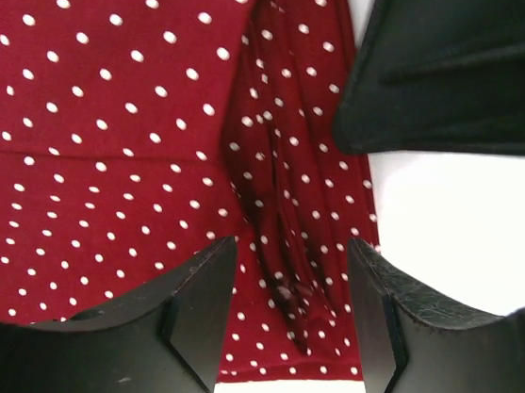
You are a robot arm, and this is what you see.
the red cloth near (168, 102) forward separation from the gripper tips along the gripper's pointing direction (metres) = 0.050
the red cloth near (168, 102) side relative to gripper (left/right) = left
